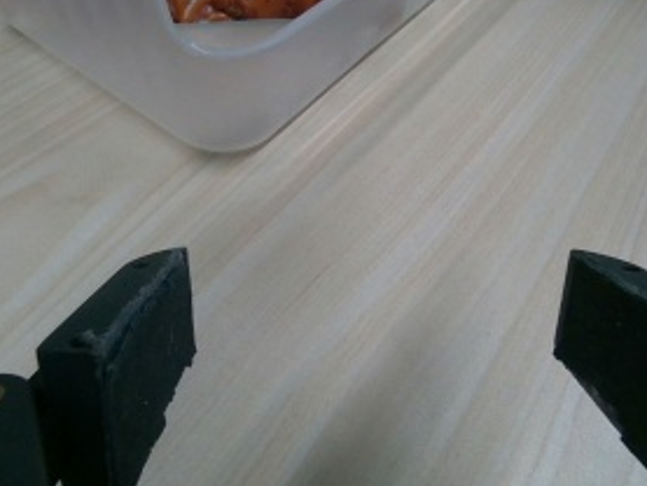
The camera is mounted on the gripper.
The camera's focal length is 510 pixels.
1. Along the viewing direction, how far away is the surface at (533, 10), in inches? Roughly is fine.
Around 10 inches
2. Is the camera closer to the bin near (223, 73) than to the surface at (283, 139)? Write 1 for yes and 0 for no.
1
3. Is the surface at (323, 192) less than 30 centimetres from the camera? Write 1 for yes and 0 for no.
1
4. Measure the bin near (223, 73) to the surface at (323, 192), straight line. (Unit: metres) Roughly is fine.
Around 0.06 metres
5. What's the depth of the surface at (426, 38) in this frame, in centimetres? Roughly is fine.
Around 23 centimetres
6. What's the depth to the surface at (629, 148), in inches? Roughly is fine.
Around 8 inches
